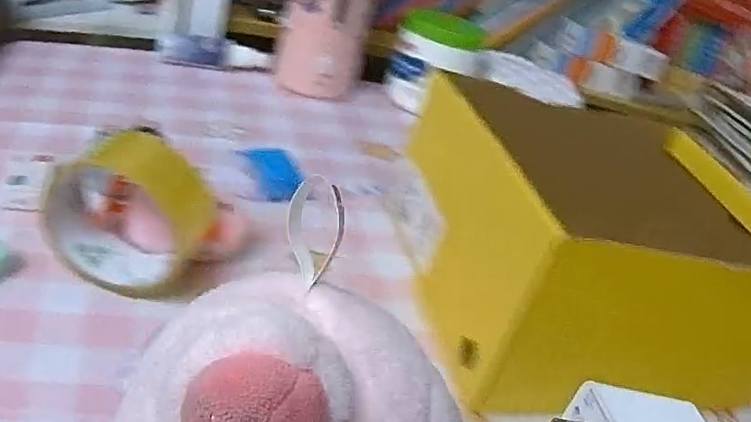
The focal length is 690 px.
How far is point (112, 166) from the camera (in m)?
0.336
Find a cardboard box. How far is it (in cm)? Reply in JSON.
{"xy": [576, 248], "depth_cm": 29.2}
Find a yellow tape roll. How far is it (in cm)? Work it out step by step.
Pixel: (134, 156)
Endpoints: (63, 166), (192, 260)
Span in the image = sqrt((192 - 63)^2 + (260 - 166)^2) = 160 px
Physical span: about 8.7 cm
Distance = focal length * physical span / span in the image = 690 * 8.7 / 160 = 37.5 cm
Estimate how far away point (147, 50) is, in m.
0.770
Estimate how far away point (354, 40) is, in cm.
64.9
